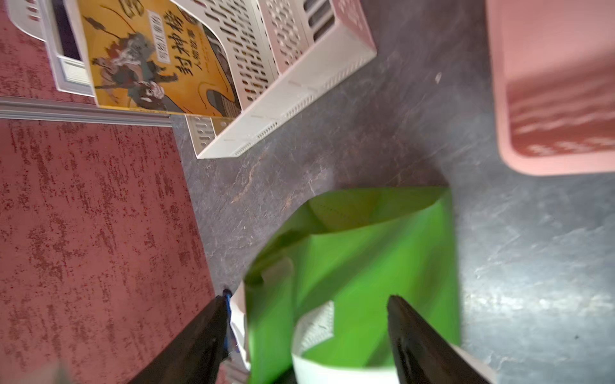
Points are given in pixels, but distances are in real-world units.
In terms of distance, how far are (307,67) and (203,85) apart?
5.54 inches

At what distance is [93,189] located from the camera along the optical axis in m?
0.54

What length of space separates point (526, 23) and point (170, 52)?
35.4 centimetres

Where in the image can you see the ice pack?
(237, 316)

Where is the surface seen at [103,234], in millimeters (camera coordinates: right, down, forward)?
(-497, 108, 535)

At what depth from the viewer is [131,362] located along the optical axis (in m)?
0.51

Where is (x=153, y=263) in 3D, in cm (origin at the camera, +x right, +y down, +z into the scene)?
(-41.4, 19.3, 59.2)

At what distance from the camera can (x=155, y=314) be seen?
22.39 inches

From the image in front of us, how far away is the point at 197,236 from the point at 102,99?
56.6cm

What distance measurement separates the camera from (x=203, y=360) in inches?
3.29

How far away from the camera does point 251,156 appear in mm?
438

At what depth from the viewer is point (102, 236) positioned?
1.744 ft

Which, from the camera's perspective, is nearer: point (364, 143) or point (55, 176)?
point (364, 143)

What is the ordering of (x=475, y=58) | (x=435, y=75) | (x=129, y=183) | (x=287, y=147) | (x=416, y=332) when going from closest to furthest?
1. (x=416, y=332)
2. (x=475, y=58)
3. (x=435, y=75)
4. (x=287, y=147)
5. (x=129, y=183)

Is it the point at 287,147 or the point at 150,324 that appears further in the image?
the point at 150,324

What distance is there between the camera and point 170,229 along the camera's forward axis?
644mm

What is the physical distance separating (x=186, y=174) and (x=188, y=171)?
0.02 m

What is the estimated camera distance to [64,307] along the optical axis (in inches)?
18.16
